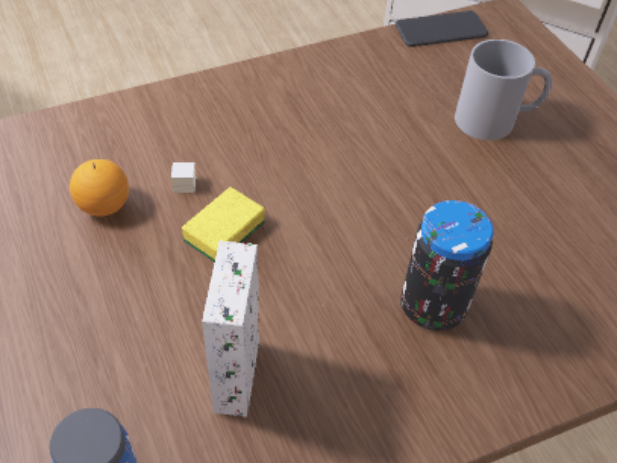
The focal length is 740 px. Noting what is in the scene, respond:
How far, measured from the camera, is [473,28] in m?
1.259

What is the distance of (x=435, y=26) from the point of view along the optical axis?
1.257 metres

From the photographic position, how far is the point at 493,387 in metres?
0.831

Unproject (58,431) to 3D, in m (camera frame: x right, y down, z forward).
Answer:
(-0.212, 0.169, 0.615)

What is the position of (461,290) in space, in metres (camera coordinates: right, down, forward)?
(0.166, 0.064, 0.813)

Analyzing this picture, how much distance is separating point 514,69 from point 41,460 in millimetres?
809

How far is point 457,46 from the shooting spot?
1238 millimetres

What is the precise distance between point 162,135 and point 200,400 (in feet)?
1.409

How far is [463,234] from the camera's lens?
0.781 m

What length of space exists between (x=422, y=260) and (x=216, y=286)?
23.8 centimetres

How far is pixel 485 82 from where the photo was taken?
3.370 ft

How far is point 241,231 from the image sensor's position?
3.059 ft

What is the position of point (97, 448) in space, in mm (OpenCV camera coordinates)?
(-176, 181, 607)

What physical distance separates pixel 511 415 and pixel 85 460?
456 mm

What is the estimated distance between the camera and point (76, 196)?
929 mm

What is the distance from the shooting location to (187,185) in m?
0.992
